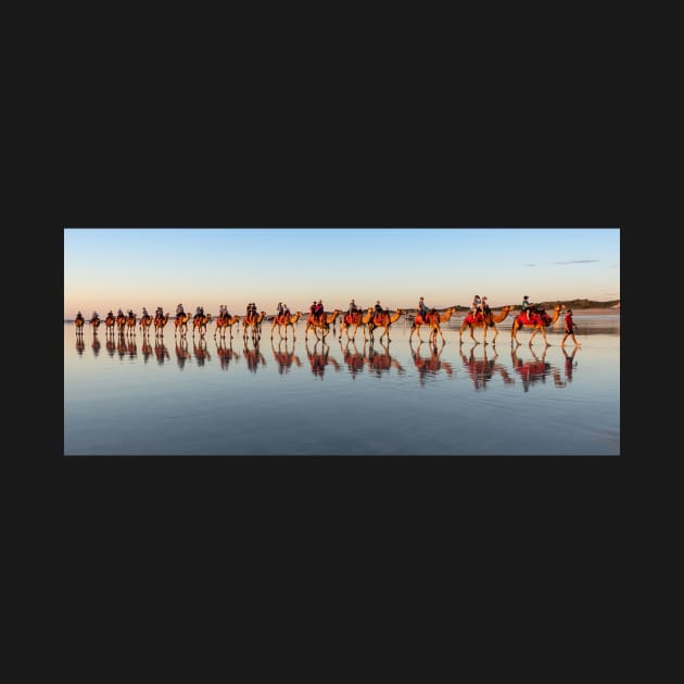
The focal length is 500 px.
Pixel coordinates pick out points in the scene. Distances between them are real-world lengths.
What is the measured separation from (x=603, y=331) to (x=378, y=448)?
90.4 ft

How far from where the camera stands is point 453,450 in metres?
6.97

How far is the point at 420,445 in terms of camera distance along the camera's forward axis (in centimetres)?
711

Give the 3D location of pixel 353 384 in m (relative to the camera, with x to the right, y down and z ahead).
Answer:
(0.27, 1.02, 12.01)

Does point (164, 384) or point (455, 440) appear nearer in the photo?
point (455, 440)

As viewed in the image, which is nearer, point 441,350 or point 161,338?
point 441,350

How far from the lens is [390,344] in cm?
2569

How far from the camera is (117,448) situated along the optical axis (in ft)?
23.8

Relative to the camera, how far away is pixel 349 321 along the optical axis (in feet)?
98.8

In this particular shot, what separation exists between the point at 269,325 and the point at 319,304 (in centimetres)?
2834

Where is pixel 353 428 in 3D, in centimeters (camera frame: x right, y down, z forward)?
(18, 137, 796)

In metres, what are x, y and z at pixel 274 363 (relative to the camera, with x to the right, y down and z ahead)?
(-2.33, 0.73, 17.25)

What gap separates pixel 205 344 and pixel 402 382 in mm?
18728

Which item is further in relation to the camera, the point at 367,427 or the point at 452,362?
the point at 452,362

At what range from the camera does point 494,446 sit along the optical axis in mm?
7070

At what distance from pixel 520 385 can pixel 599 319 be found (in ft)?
135

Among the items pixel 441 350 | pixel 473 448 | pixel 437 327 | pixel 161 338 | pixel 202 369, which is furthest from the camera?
pixel 161 338

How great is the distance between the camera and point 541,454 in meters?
6.92

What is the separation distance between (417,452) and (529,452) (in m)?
1.58

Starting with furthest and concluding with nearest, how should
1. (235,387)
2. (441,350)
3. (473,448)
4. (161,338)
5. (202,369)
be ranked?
(161,338) > (441,350) > (202,369) > (235,387) > (473,448)

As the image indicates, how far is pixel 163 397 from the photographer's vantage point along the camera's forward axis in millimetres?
10656

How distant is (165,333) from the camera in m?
43.0

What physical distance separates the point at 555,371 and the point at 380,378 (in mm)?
4754
